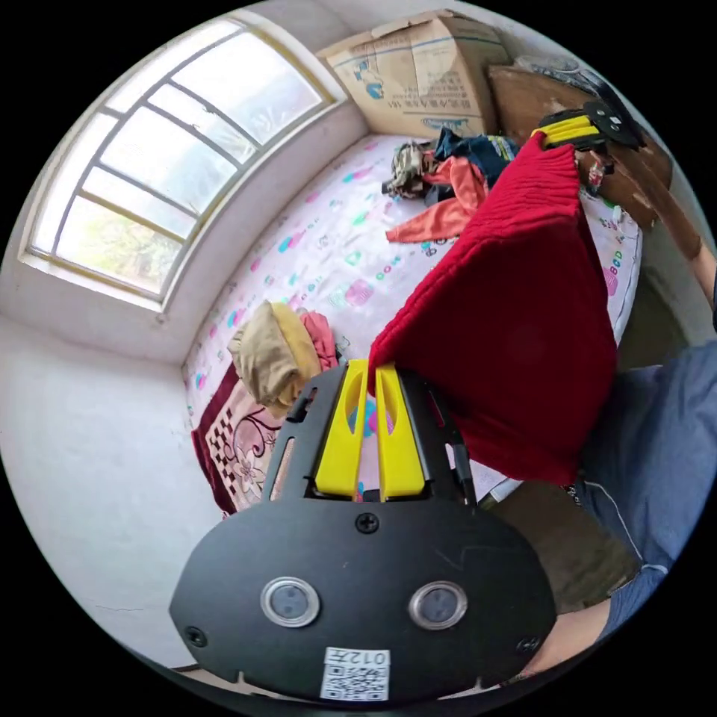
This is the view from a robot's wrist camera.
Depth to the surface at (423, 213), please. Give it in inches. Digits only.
32.9
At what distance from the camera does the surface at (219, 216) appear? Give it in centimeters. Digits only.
119.1
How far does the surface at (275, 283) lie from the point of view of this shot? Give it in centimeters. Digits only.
128.8
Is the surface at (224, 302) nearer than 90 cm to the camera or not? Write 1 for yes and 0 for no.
0
